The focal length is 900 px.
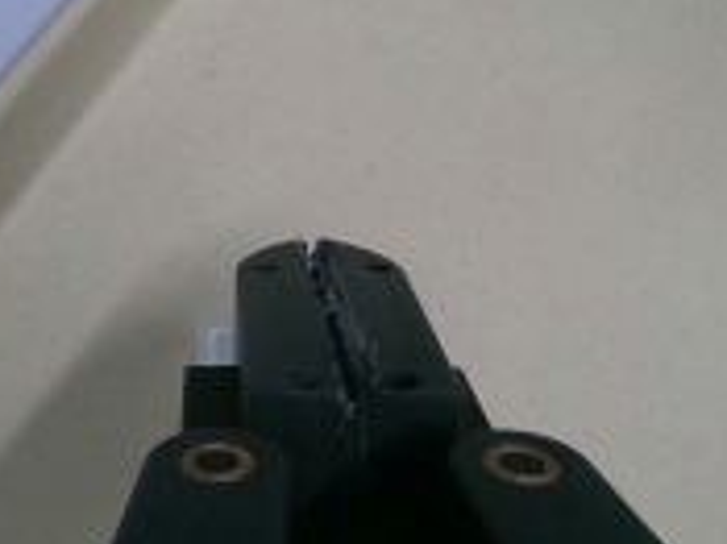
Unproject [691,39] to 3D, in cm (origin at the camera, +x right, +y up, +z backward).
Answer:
(5.7, 4.1, -16.7)

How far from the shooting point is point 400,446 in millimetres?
76

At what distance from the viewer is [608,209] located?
148 millimetres

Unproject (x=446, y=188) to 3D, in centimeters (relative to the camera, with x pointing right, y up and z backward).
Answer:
(1.2, 1.3, -14.0)

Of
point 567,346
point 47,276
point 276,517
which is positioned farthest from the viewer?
point 567,346

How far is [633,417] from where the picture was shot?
13.6 cm

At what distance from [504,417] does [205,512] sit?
2.90 inches

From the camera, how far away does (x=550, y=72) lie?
155 mm

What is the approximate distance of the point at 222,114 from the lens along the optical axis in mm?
133

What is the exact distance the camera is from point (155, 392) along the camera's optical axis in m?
0.115

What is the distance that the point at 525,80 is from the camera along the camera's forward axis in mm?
152

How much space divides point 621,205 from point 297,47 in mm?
57

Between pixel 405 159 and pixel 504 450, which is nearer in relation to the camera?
pixel 504 450

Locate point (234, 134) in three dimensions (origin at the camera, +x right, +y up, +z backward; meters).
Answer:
(-0.019, 0.020, -0.133)

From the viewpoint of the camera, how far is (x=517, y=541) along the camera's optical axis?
6.3cm

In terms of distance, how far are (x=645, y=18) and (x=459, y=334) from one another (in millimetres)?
72

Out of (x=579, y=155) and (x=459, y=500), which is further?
(x=579, y=155)

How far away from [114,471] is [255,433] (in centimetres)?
4.6

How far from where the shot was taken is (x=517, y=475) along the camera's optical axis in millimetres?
71

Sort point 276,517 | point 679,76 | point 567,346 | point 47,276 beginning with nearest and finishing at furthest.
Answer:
point 276,517 < point 47,276 < point 567,346 < point 679,76

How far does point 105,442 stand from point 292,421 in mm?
46

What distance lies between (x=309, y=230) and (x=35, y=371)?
1.72 inches

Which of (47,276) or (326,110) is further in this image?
(326,110)
